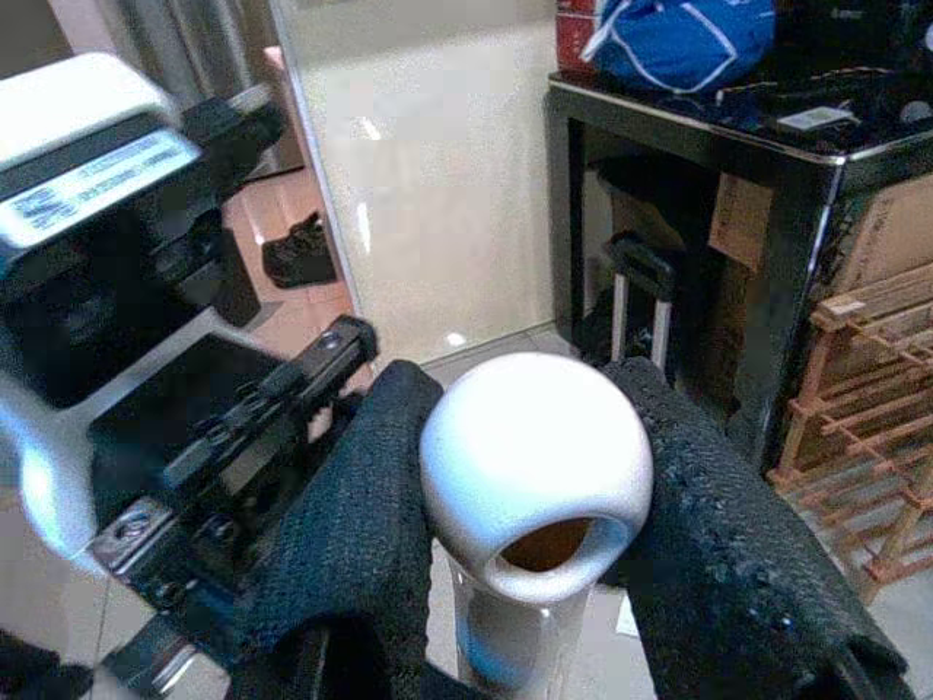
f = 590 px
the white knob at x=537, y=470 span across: 3.1 cm
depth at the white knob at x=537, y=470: 6.6 cm
